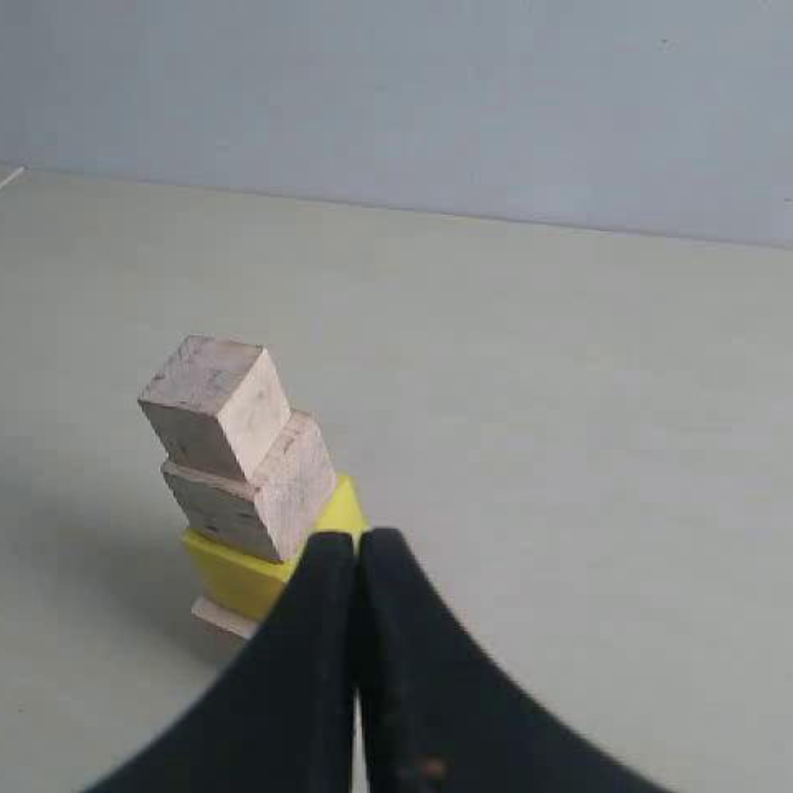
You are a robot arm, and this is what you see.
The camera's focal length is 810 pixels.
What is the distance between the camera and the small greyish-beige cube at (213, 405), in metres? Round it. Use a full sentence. In this image, the depth of the small greyish-beige cube at (213, 405) is roughly 0.31 metres.
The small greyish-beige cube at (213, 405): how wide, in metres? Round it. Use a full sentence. The small greyish-beige cube at (213, 405) has a width of 0.05 metres.
